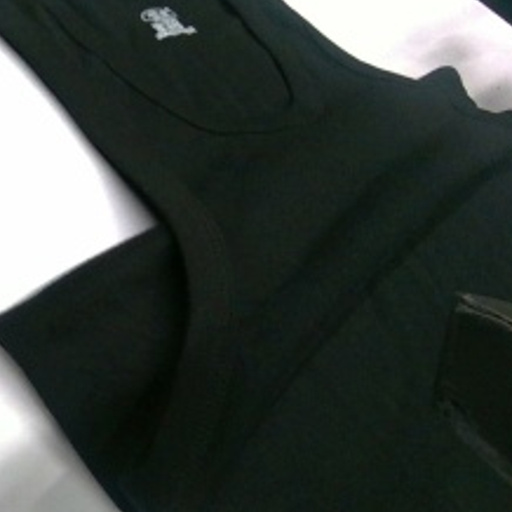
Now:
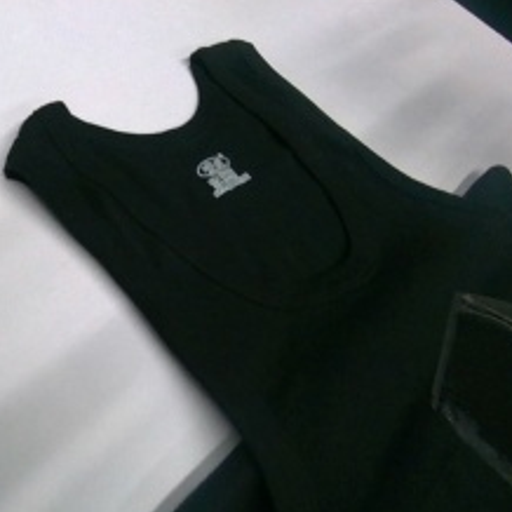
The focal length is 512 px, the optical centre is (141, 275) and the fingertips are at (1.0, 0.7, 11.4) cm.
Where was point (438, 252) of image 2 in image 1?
[379, 118]
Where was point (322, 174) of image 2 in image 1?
[270, 42]
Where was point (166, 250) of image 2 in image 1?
[100, 66]
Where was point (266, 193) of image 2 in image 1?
[210, 45]
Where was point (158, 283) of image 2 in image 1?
[88, 87]
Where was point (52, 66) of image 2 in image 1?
out of view
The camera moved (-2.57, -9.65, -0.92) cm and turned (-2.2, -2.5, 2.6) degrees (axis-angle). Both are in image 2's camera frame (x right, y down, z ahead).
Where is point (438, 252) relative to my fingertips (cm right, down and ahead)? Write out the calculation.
In image 1: (379, 118)
Lens distortion: small
With the camera's turn undone = (379, 118) rotated by (2.2, 2.5, -2.6) degrees = (402, 81)
Shift in y = 81 - 252 = -171 px
Pixels from centre = 81 - 275 = -194 px
Depth = (focal length · move down - pixels from centre · move ahead) / shift = (512 · (-9.65) - (-194) · (-0.92)) / (-171) = (-4940.8 - 178.48) / (-171) = -5119.28 / (-171) = 29.9 cm
Right of the camera ≈ 17.5 cm
Down from the camera ≈ -1.3 cm
Offset = (right, down, depth) - fingertips = (17.5, -1.3, 29.9) - (1.0, 0.7, 11.4) = (16.5, -2.0, 18.5) cm
Would the fingertips close on that exact spot? no
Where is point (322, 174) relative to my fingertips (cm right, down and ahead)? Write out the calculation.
In image 1: (270, 42)
Lens distortion: small
With the camera's turn undone = (270, 42) rotated by (2.2, 2.5, -2.6) degrees = (285, 9)
Shift in y = 9 - 174 = -165 px
Pixels from centre = 9 - 275 = -266 px
Depth = (focal length · move down - pixels from centre · move ahead) / shift = (512 · (-9.65) - (-266) · (-0.92)) / (-165) = (-4940.8 - 244.72) / (-165) = -5185.52 / (-165) = 31.4 cm
Right of the camera = (x - centre x) · depth / focal length = (322 - 141) · 31.4 / 512 = 11.1 cm
Down from the camera = (y - centre y) · depth / focal length = (174 - 275) · 31.4 / 512 = -6.2 cm
Offset = (right, down, depth) - fingertips = (11.1, -6.2, 31.4) - (1.0, 0.7, 11.4) = (10.1, -6.9, 20.0) cm
Would the fingertips close on that exact spot? no
